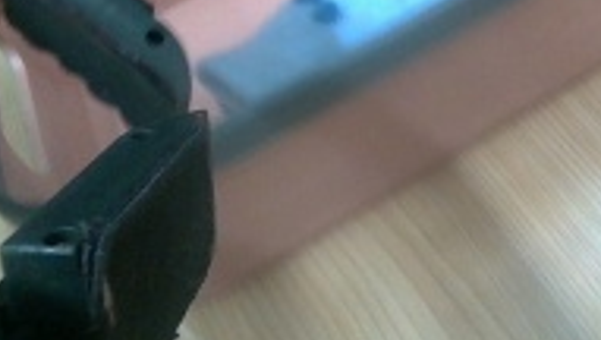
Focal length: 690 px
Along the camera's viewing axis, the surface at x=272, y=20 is 30 cm out.
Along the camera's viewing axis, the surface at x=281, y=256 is 27 cm out.
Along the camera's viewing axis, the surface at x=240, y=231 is 24 cm out.
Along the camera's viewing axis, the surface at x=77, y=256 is 7 cm out.
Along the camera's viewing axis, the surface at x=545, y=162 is 26 cm out.
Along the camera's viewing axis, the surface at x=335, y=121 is 22 cm out.
